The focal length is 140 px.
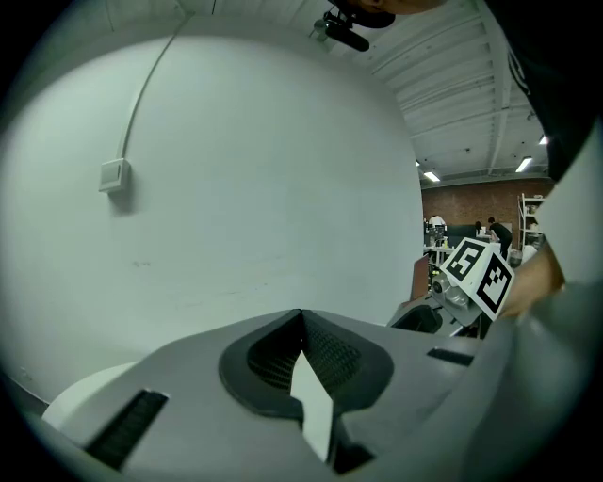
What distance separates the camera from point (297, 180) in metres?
0.483

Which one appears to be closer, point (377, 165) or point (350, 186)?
point (350, 186)

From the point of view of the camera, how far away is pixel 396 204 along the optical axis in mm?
830

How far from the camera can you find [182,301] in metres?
0.324

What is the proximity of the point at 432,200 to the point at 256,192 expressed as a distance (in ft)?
20.517

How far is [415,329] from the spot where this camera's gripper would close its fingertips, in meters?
0.203

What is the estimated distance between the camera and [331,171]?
55.5cm

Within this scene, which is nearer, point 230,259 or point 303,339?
point 303,339

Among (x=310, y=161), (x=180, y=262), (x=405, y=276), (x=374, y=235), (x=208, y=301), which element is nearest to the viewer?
(x=180, y=262)

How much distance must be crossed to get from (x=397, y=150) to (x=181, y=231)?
1.366 metres

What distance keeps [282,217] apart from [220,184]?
21.5 cm

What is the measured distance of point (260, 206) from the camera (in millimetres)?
428

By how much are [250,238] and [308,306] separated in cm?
34.2

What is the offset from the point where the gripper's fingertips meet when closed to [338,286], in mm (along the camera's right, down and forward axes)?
(154, 148, 494)

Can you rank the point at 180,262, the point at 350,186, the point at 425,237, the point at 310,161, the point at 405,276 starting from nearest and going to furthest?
the point at 180,262, the point at 310,161, the point at 350,186, the point at 405,276, the point at 425,237

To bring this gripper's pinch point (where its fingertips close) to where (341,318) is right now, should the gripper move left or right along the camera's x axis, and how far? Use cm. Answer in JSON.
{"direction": "right", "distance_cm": 1.9}

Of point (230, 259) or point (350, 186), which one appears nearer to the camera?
point (230, 259)

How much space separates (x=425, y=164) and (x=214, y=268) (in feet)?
15.934

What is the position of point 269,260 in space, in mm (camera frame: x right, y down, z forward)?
(-104, 62, 451)

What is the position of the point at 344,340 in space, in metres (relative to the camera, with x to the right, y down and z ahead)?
(0.020, 0.048, 0.059)

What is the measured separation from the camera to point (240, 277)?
409mm

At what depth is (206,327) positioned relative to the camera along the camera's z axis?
356 millimetres

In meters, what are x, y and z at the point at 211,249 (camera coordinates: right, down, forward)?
(-0.258, 0.022, 0.366)

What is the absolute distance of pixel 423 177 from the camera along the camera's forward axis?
340.4 cm

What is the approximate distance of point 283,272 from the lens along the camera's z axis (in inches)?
18.72

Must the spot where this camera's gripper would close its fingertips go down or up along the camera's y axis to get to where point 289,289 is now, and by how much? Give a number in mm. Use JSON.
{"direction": "down", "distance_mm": 118}

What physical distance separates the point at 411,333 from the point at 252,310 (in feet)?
1.542
